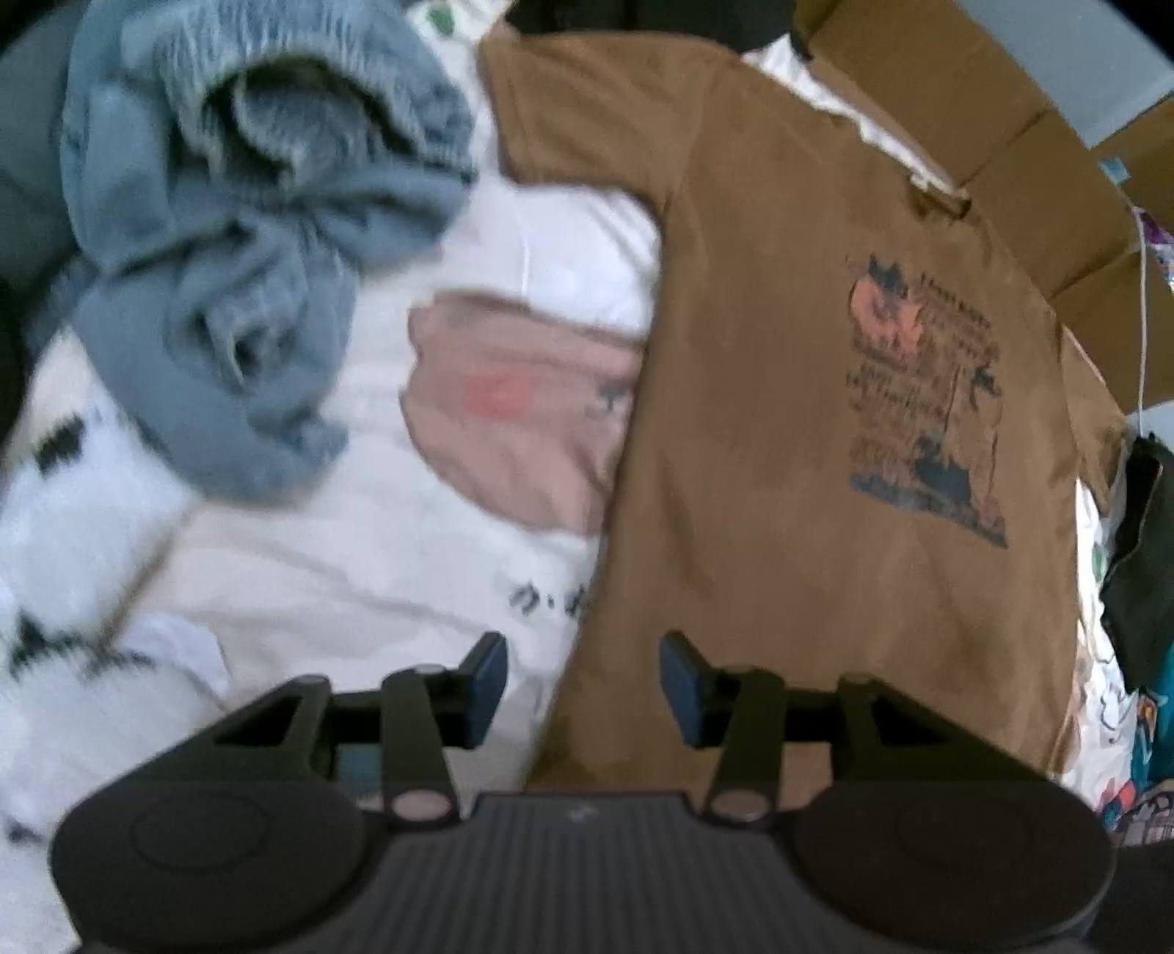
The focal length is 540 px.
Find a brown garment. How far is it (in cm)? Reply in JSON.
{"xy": [515, 402], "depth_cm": 28.3}
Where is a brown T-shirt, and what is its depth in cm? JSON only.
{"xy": [858, 452], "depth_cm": 33.1}
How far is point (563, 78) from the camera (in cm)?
31.3
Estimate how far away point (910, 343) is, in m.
0.37
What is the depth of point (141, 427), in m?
0.20
